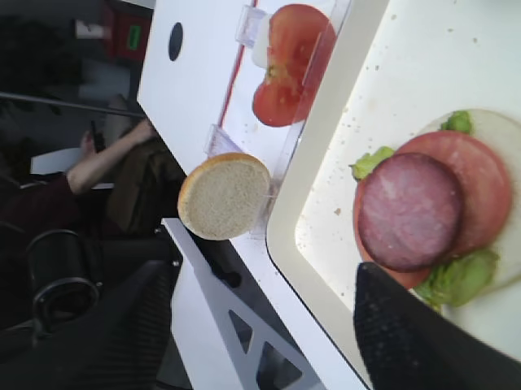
> Which is at a greater distance from the camera, the meat patty seen at [411, 210] or the tray seen at [444, 56]?
the tray
> Check whether the width of the meat patty seen at [411, 210] is under 100 millimeters.
yep
> Need depth of the tomato slice seen at [482, 174] from the camera.
187 millimeters
